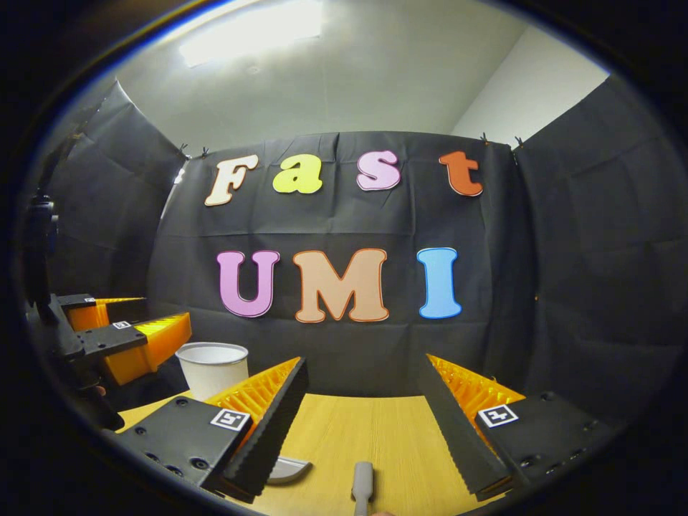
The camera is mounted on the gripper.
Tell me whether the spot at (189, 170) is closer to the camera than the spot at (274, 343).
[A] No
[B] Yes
[A] No

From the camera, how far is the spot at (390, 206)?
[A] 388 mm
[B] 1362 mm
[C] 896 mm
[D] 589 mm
[D] 589 mm

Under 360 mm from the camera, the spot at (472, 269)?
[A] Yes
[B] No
[B] No

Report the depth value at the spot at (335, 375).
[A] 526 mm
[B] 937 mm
[A] 526 mm

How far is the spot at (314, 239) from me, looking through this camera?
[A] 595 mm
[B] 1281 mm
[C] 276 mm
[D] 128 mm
[A] 595 mm

